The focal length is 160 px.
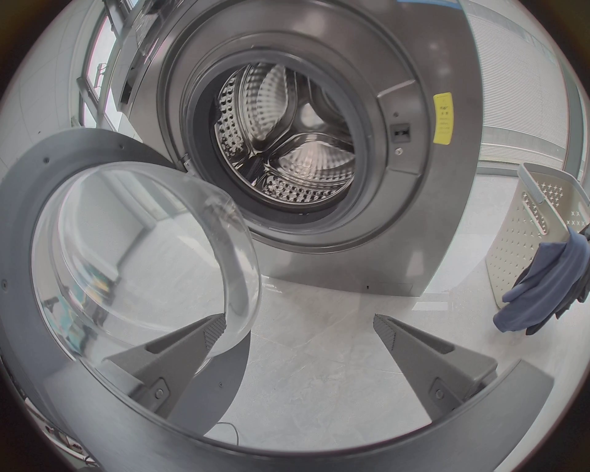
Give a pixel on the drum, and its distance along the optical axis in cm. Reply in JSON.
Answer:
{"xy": [288, 141], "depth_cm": 47.7}

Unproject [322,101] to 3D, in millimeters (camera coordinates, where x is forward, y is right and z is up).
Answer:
(338, 70, 351)

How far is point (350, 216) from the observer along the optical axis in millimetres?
257

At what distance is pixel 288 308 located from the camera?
54.9 cm

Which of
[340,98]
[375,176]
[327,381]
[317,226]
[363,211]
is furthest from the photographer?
[327,381]

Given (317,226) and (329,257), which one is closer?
(317,226)

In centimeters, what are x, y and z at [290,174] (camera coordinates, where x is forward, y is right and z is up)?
(54.3, -1.7, 21.8)

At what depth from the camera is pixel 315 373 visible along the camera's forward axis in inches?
14.59

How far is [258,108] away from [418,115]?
1.550 ft

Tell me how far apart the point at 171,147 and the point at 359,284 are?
58.6 centimetres

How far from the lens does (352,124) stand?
0.494 feet

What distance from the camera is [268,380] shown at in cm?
39.3

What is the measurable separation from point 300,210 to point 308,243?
0.076 m

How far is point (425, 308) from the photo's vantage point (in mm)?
363

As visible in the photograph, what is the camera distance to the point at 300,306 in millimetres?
536

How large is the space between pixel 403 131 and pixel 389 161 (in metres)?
0.041

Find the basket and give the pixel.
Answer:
[541,227]

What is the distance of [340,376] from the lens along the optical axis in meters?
0.342

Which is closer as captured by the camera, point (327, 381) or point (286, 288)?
point (327, 381)
